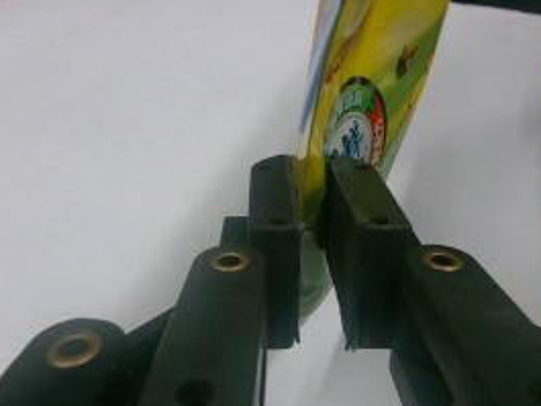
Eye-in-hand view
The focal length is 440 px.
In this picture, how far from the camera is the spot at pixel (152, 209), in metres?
0.252 metres

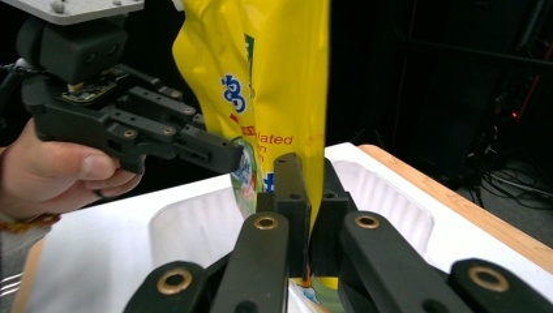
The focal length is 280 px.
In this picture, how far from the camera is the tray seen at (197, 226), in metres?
0.290 metres

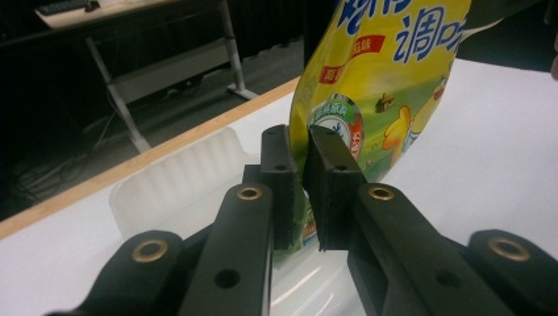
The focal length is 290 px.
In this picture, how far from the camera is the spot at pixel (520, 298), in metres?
0.049 metres

